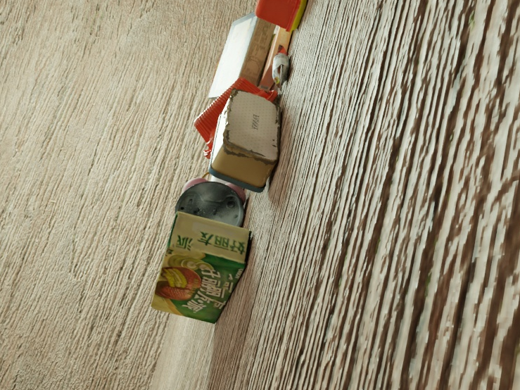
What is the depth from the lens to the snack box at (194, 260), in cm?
99.2
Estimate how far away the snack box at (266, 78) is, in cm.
122.7
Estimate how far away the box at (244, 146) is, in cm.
93.4
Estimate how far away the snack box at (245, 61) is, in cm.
131.4
